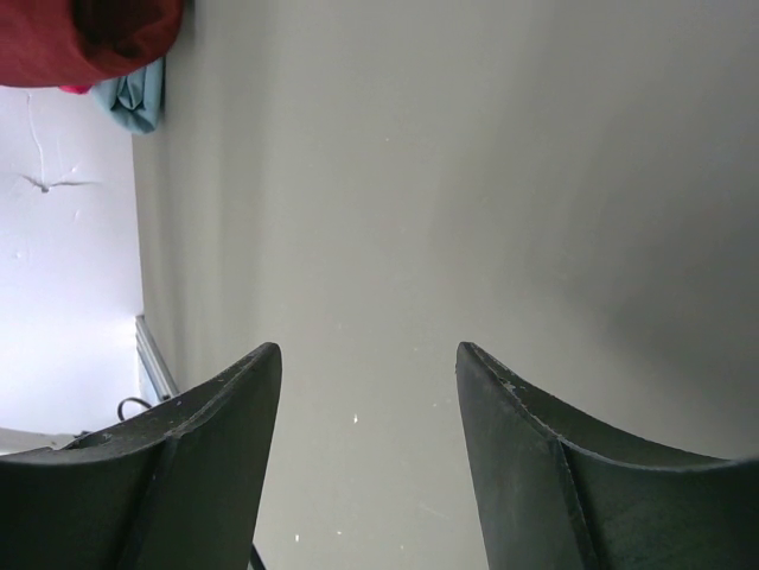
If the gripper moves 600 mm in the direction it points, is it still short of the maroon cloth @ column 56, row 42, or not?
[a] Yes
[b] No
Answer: b
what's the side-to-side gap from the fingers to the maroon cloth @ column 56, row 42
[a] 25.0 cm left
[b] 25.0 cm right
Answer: a
